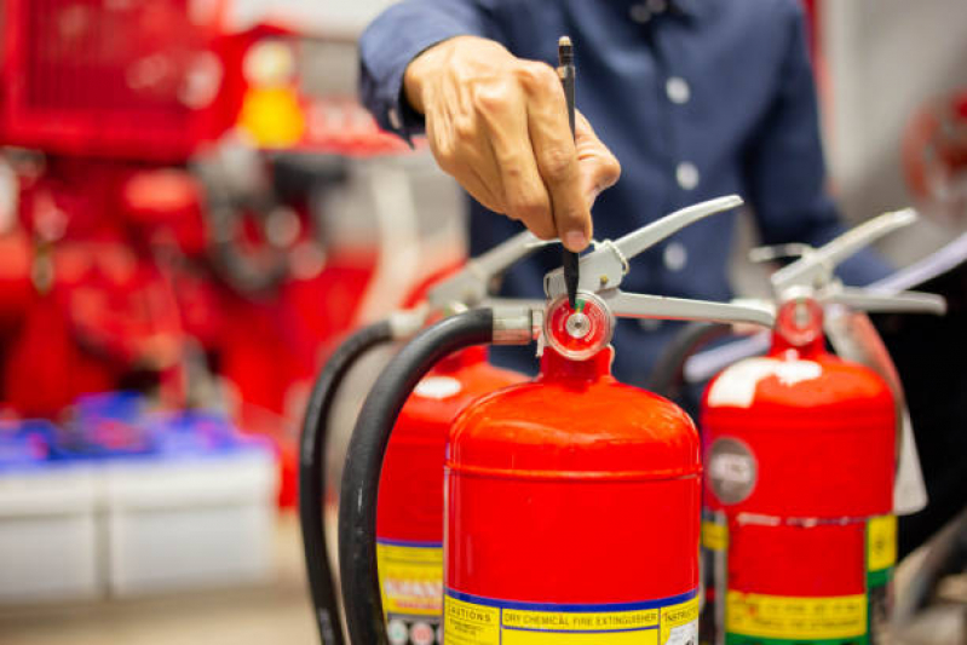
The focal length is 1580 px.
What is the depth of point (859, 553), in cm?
121.6
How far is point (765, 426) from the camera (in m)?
1.21
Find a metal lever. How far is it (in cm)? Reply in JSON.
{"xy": [632, 246], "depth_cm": 112.3}
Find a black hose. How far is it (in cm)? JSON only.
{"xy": [373, 464], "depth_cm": 106.1}
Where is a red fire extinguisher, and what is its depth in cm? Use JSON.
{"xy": [805, 468], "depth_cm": 120.1}
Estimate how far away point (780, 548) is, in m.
1.20
